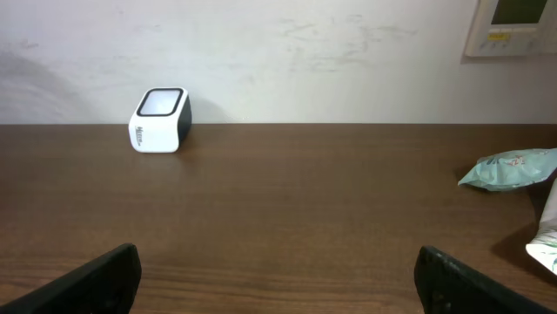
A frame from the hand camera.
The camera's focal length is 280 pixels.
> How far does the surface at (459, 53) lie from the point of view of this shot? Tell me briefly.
0.548 m or so.
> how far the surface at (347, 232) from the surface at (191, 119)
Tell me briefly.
Looks like 0.417 m.
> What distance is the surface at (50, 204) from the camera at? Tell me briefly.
Depth: 0.396 m.
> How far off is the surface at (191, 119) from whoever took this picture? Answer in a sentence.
It's about 0.609 m away.
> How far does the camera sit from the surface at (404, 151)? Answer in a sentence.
That's 0.514 m.
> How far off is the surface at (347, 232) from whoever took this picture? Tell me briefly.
Approximately 0.339 m.
